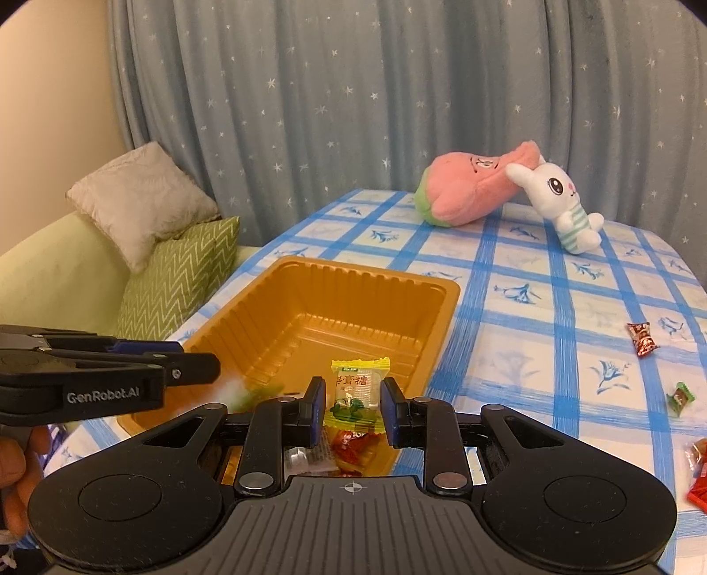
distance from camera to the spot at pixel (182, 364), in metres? 0.153 m
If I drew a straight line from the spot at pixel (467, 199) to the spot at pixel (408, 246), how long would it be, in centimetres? 12.5 cm
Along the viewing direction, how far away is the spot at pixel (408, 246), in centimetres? 52.4 cm
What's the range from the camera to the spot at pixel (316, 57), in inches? 26.7 in
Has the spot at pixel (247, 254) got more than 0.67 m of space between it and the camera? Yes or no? yes
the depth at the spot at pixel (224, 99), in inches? 34.5 in
